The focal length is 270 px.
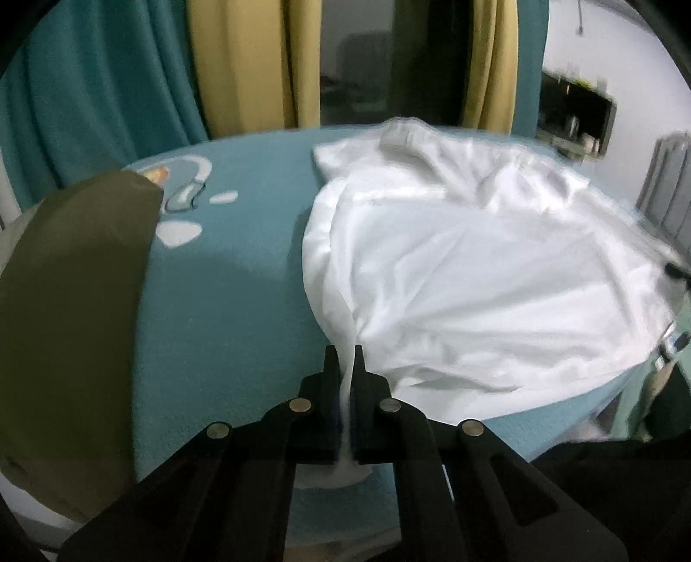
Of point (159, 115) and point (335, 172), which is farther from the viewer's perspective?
point (159, 115)

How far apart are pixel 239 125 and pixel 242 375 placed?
0.533m

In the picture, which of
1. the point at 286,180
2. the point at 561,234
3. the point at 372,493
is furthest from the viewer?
the point at 286,180

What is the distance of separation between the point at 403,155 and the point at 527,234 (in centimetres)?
17.0

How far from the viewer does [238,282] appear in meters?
0.161

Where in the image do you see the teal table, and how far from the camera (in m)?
[225,311], 0.148 m

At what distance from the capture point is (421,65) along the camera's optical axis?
729 mm

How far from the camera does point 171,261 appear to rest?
0.174 m

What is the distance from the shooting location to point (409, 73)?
761 mm

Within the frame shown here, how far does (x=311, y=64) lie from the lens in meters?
0.381

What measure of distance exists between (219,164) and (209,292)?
24.6cm

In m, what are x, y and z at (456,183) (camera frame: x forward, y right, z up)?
(0.252, 0.121, 0.112)

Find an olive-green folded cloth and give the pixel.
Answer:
(74, 311)

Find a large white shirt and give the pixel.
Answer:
[475,277]

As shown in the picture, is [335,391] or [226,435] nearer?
[226,435]

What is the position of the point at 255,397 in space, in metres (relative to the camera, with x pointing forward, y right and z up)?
(0.117, -0.043, -0.054)

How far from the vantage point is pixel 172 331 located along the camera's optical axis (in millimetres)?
139

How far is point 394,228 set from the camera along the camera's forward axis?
0.199 m

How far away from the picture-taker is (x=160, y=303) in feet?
0.494

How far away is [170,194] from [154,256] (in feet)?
0.383
